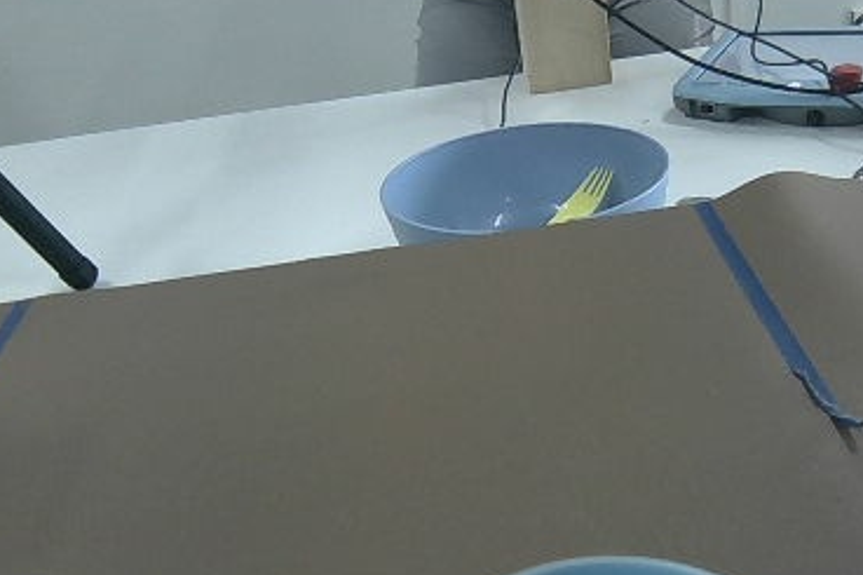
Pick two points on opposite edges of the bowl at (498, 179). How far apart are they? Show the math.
Physical span ≈ 19.6 cm
Edges: (380, 198), (666, 155)
Span in the image = √((666 - 380)² + (198 - 155)²) = 289 px
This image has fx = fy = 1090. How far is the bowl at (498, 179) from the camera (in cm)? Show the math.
Distance from the camera = focal length · physical span / span in the image = 1090 · 19.6 / 289 = 73.9 cm
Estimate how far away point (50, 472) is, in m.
0.473
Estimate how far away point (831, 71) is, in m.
1.044
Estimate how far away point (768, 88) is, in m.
1.028
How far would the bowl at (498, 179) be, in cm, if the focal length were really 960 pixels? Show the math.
Distance from the camera = focal length · physical span / span in the image = 960 · 19.6 / 289 = 65.1 cm
